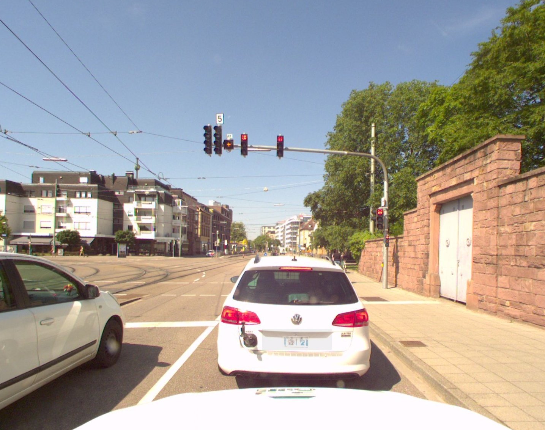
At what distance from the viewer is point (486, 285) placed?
8.03m

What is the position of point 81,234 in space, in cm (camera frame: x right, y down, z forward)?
(-3279, 351, 6398)

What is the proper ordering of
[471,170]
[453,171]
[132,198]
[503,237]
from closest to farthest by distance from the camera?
[503,237]
[471,170]
[453,171]
[132,198]

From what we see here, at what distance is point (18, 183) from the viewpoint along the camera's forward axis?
6733cm

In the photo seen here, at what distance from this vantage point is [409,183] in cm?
2072

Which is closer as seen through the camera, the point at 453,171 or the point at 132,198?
the point at 453,171

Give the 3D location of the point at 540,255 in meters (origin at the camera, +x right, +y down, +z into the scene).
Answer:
(4.80, 0.73, 6.44)

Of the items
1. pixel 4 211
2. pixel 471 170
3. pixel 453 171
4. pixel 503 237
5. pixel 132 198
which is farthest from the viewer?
pixel 132 198

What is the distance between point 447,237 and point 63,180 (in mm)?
73621

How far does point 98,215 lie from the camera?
2636 inches

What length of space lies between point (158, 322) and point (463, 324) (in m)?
6.06

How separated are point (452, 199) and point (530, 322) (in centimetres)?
462

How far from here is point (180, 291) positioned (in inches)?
522

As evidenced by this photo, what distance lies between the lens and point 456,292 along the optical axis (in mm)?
10035

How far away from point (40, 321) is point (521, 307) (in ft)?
25.7

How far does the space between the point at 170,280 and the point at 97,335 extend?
14571 mm

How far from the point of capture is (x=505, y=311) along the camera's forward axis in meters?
7.31

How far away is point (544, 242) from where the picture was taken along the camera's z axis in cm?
639

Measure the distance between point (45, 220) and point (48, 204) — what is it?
9.29 feet

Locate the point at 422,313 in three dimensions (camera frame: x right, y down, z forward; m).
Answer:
(3.41, 2.21, 8.09)

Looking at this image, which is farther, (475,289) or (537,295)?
(475,289)

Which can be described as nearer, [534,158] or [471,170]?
[471,170]

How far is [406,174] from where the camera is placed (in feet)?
67.5
